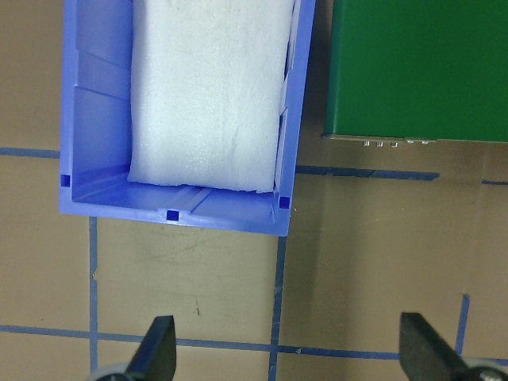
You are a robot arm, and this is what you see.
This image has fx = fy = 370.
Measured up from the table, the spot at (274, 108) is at 3.5 centimetres.
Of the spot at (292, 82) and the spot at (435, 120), the spot at (292, 82) is higher.
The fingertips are 29.8 centimetres off the table.
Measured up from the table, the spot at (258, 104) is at 3.5 centimetres.
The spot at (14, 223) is 0.0 centimetres above the table.
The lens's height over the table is 44.8 centimetres.
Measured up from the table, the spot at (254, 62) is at 3.5 centimetres.
